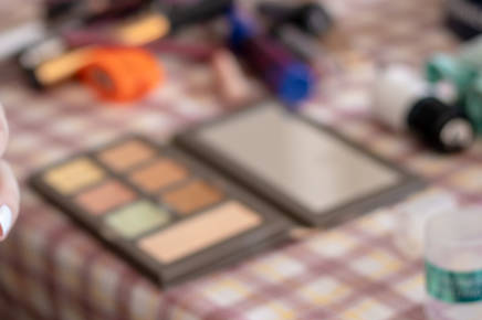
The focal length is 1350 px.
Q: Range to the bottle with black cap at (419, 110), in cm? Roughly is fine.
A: 66 centimetres
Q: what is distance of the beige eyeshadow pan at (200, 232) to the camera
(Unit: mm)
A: 609 millimetres
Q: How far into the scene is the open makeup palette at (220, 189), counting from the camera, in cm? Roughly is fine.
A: 64 centimetres
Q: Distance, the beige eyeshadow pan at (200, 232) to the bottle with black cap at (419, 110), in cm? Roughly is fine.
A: 13 centimetres
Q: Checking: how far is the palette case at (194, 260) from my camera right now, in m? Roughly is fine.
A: 0.59 metres
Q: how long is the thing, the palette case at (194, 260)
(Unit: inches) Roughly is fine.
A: 5 inches
